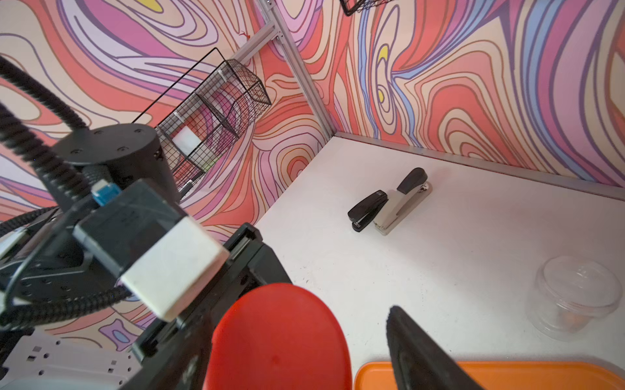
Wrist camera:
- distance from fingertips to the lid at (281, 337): 0.012m
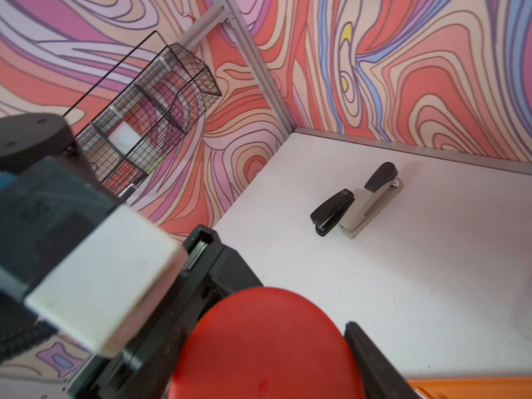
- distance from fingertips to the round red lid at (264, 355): 0.020m
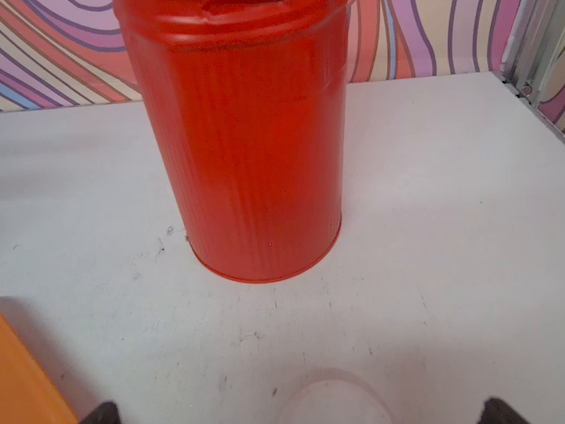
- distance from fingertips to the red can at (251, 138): 0.104m
